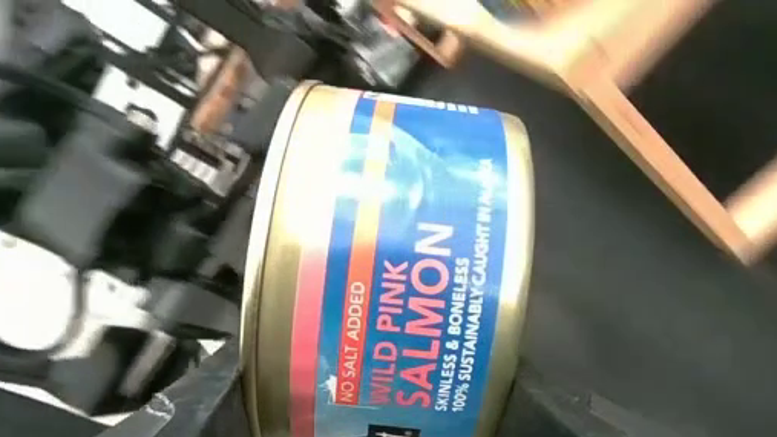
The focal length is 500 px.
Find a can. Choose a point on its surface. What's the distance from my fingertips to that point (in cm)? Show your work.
Where the fingertips would meet: pixel (370, 358), depth ≈ 10.9 cm
Can: pixel (393, 239), depth ≈ 7.6 cm
Forward = object depth − fingertip depth = 7.6 − 10.9 = -3.3 cm
Right of the fingertips ≈ 0.0 cm
Down from the fingertips ≈ -2.4 cm
Distance = √(forward² + right² + down²) = √((-3.3)² + 0.0² + (-2.4)²) = 4.1 cm
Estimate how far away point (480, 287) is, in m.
0.077
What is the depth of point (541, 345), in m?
0.319
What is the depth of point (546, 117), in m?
0.393
